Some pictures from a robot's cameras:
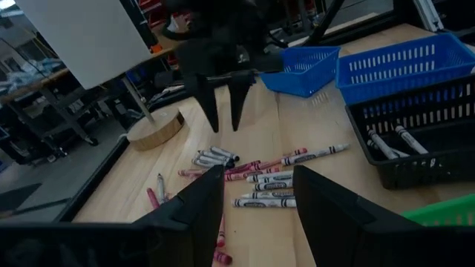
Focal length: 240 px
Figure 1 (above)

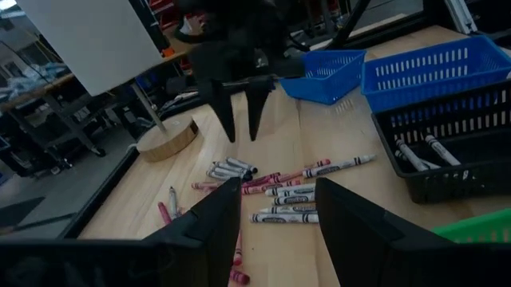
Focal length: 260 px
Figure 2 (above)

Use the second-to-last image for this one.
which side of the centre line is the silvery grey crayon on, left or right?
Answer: right
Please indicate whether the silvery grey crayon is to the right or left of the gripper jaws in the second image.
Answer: right
